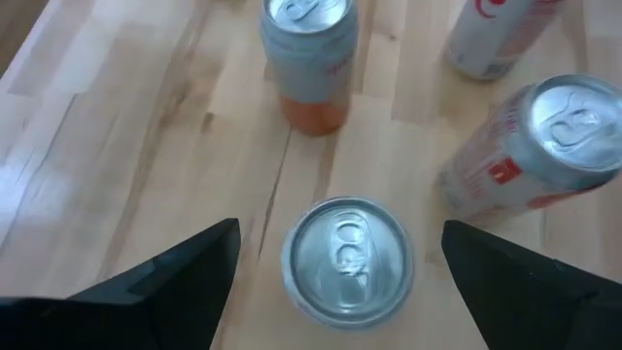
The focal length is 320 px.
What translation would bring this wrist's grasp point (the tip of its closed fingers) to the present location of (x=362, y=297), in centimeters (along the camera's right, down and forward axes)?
(1.1, 3.2, 2.6)

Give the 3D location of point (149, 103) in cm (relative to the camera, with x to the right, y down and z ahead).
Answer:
(-16.4, -7.4, 31.2)

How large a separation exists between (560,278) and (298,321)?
20.9 centimetres

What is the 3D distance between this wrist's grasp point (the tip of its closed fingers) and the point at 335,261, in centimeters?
3.5

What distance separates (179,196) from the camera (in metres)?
0.280

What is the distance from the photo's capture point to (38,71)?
1.086 feet

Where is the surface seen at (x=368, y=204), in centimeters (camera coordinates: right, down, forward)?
(2.6, 1.3, 15.1)

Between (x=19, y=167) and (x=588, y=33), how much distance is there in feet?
1.863

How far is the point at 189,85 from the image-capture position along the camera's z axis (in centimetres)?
31.6

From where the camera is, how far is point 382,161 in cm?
27.9

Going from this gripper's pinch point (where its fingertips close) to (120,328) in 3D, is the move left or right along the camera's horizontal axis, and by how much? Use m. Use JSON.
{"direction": "left", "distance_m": 0.041}

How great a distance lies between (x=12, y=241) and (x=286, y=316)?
25.2 centimetres

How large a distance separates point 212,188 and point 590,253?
0.314 m

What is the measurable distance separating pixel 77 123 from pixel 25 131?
0.052m

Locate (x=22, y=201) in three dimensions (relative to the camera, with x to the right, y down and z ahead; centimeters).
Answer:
(-26.7, 2.2, 28.6)

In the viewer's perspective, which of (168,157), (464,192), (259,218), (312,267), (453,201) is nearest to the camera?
(312,267)

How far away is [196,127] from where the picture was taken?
0.300m

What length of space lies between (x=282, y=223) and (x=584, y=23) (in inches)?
14.06

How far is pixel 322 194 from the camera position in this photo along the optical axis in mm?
273

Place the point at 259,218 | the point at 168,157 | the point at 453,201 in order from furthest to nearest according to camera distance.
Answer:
the point at 168,157 > the point at 259,218 > the point at 453,201

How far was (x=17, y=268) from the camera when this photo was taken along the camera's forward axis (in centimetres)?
26.7

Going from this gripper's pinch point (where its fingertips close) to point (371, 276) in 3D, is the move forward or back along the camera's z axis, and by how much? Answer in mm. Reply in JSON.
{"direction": "forward", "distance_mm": 29}

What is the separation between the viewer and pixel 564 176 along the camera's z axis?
5.97 inches

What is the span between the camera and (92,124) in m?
0.308

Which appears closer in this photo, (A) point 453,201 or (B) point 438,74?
(A) point 453,201

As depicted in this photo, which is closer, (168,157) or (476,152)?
(476,152)
